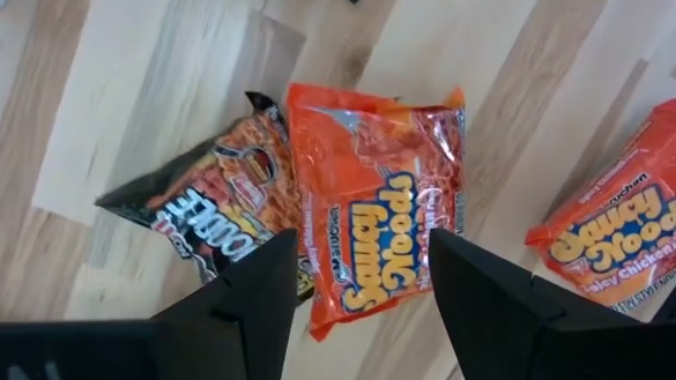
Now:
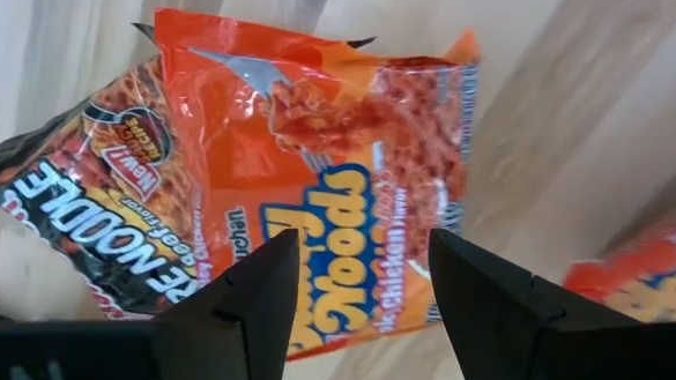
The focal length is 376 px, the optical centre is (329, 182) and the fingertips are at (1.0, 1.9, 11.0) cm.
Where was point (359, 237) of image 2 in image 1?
[409, 219]
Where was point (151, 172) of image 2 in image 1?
[261, 191]
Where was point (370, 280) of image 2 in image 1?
[416, 248]
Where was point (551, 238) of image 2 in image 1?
[513, 214]
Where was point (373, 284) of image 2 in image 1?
[418, 251]
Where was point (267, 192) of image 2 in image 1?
[354, 193]
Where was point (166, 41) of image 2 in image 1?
[293, 103]
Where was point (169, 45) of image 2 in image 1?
[294, 105]
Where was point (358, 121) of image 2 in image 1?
[405, 145]
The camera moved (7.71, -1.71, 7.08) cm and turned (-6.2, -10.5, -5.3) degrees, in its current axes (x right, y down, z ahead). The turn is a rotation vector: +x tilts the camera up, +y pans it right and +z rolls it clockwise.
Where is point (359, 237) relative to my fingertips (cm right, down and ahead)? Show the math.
Same point in image 1: (409, 219)
Lens distortion: small
Without the rotation = (409, 219) rotated by (6.2, 10.5, 5.3) degrees = (482, 190)
Disparity in x = 482 - 359 = 123 px
Pixels from centre = 482 - 329 = 153 px
Depth = (focal length * move right - pixels from centre * move ahead) / disparity = (376 * 7.71 - 153 * 7.08) / 123 = (2898.96 - 1083.24) / 123 = 1815.72 / 123 = 14.8 cm
Right of the camera = (x - centre x) * depth / focal length = (359 - 329) * 14.8 / 376 = 1.2 cm
Down from the camera = (y - centre y) * depth / focal length = (237 - 182) * 14.8 / 376 = 2.2 cm
From the fingertips = (right, down, depth) - fingertips = (1.2, 2.2, 14.8) - (1.0, 1.9, 11.0) = (0.2, 0.3, 3.8) cm
Between the fingers? no
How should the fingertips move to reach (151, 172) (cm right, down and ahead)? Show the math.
Same point in image 1: (261, 191)
Lens distortion: small
Without the rotation = (261, 191) rotated by (6.2, 10.5, 5.3) degrees = (332, 147)
Disparity in x = 332 - 151 = 181 px
Pixels from centre = 332 - 329 = 3 px
Depth = (focal length * move right - pixels from centre * move ahead) / disparity = (376 * 7.71 - 3 * 7.08) / 181 = (2898.96 - 21.24) / 181 = 2877.72 / 181 = 15.9 cm
Right of the camera = (x - centre x) * depth / focal length = (151 - 329) * 15.9 / 376 = -7.5 cm
Down from the camera = (y - centre y) * depth / focal length = (172 - 182) * 15.9 / 376 = -0.4 cm
From the fingertips = (right, down, depth) - fingertips = (-7.5, -0.4, 15.9) - (1.0, 1.9, 11.0) = (-8.5, -2.3, 4.9) cm
Between the fingers? no
